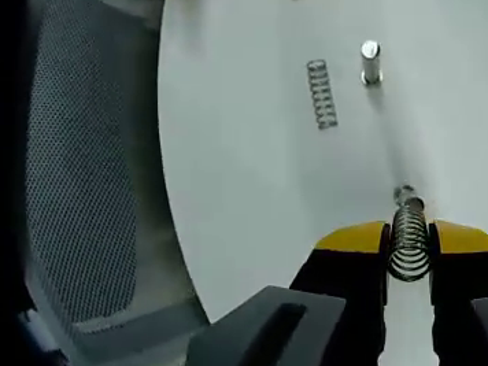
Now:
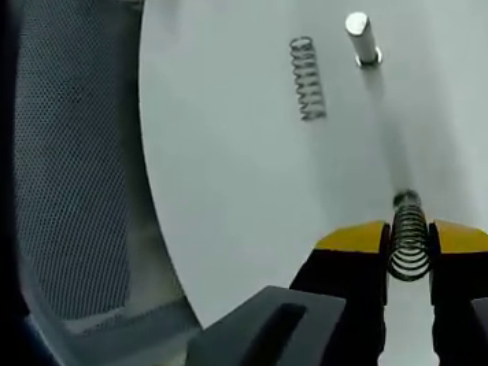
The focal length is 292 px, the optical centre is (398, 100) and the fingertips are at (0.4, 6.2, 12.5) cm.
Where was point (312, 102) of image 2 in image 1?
[326, 113]
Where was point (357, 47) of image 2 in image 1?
[365, 67]
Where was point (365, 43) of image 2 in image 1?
[372, 64]
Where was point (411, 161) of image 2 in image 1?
[408, 167]
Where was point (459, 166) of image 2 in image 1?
[449, 172]
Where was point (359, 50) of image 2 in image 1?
[366, 69]
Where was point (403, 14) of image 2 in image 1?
[400, 41]
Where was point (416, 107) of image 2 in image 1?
[412, 121]
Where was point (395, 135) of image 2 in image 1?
[395, 145]
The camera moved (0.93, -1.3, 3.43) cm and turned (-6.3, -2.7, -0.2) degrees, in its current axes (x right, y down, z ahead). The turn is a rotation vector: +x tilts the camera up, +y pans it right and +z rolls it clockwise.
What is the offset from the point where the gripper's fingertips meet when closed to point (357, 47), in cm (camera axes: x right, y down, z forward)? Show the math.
Match in image 1: (365, 67)
Lens distortion: small
Corrected for the turn = (365, 67) rotated by (6.3, 2.7, 0.2) degrees = (379, 34)
Parallax in x = 379 - 357 = 22 px
Pixels from centre = 379 - 398 = -19 px
Depth = (focal length * move right - pixels from centre * move ahead) / parallax = (292 * 0.93 - (-19) * 3.43) / 22 = (271.56 - (-65.17)) / 22 = 336.73 / 22 = 15.3 cm
Right of the camera = (x - centre x) * depth / focal length = (357 - 398) * 15.3 / 292 = -2.1 cm
Down from the camera = (y - centre y) * depth / focal length = (47 - 100) * 15.3 / 292 = -2.8 cm
Offset = (right, down, depth) - fingertips = (-2.1, -2.8, 15.3) - (0.4, 6.2, 12.5) = (-2.5, -9.0, 2.8) cm
Between the fingers? no
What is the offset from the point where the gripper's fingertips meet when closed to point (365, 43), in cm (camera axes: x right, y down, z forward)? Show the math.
Match in image 1: (372, 64)
Lens distortion: small
Corrected for the turn = (372, 64) rotated by (6.3, 2.7, 0.2) degrees = (386, 31)
Parallax in x = 386 - 365 = 21 px
Pixels from centre = 386 - 398 = -12 px
Depth = (focal length * move right - pixels from centre * move ahead) / parallax = (292 * 0.93 - (-12) * 3.43) / 21 = (271.56 - (-41.16)) / 21 = 312.72 / 21 = 14.9 cm
Right of the camera = (x - centre x) * depth / focal length = (365 - 398) * 14.9 / 292 = -1.7 cm
Down from the camera = (y - centre y) * depth / focal length = (43 - 100) * 14.9 / 292 = -2.9 cm
Offset = (right, down, depth) - fingertips = (-1.7, -2.9, 14.9) - (0.4, 6.2, 12.5) = (-2.1, -9.1, 2.4) cm
Between the fingers? no
